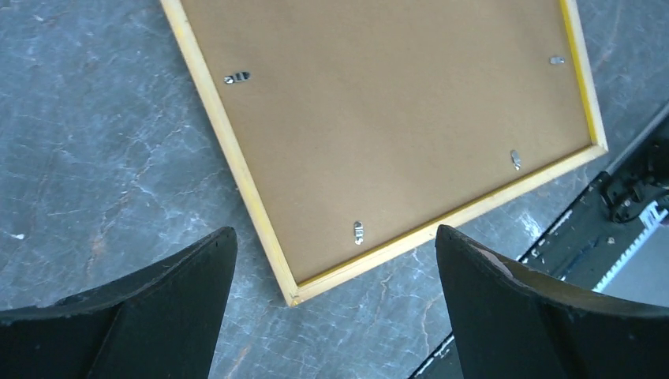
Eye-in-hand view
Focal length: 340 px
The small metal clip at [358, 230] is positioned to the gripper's right.
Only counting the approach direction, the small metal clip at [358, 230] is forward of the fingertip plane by 0.113 m.
